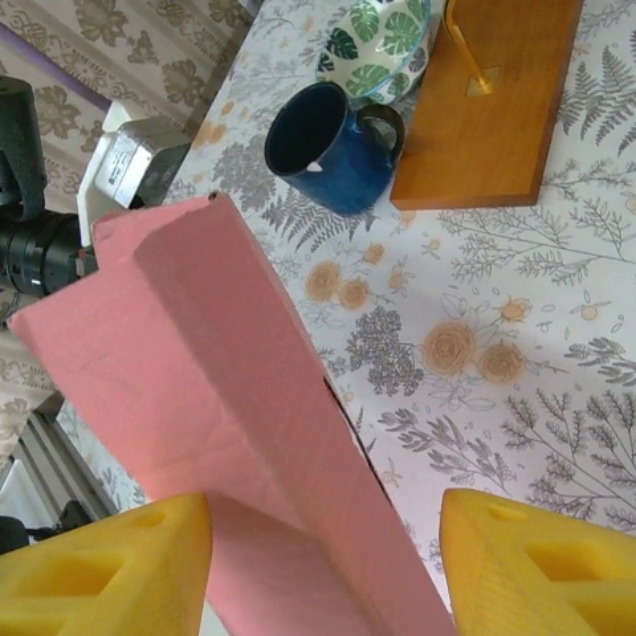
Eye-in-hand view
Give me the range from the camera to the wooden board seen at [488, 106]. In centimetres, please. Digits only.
41
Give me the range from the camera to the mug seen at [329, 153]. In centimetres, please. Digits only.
41
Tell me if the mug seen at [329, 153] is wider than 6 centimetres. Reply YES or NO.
YES
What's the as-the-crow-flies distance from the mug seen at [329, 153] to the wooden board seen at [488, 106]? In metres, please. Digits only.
0.13
